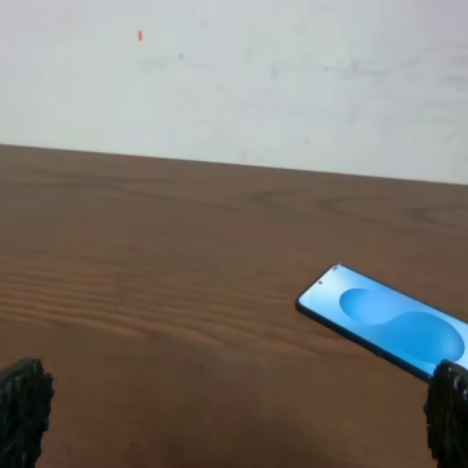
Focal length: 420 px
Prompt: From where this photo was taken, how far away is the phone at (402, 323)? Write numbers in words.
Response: Thirteen inches

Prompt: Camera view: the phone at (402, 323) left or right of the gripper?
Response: Right

